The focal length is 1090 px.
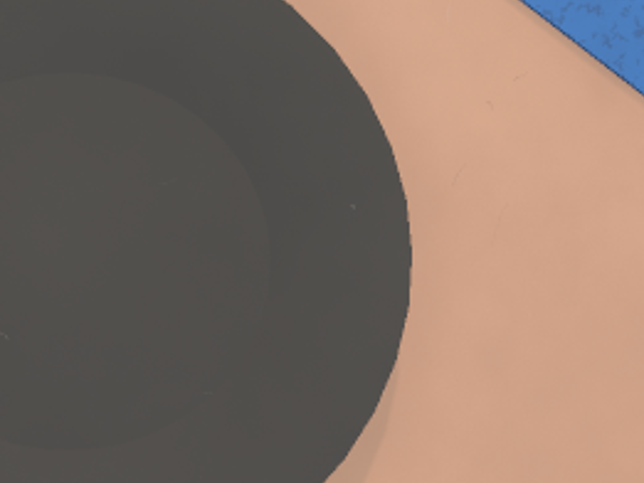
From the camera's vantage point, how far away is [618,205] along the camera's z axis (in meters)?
0.38

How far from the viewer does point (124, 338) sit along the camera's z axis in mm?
350

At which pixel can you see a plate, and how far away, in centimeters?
(43, 259), 34.5 centimeters

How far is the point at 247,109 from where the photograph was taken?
0.35m

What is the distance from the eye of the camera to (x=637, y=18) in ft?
1.23

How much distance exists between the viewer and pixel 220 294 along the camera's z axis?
35.4 centimetres
